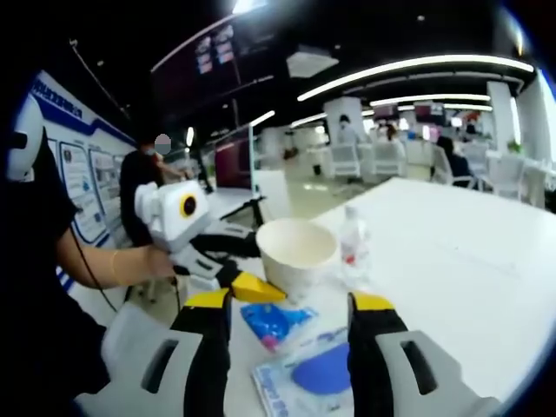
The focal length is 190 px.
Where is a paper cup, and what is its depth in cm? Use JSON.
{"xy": [298, 248], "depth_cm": 17.6}
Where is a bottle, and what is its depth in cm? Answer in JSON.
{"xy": [356, 234], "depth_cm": 29.7}
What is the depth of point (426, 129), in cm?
223.9
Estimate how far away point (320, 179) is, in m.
4.512
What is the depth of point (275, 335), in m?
0.258
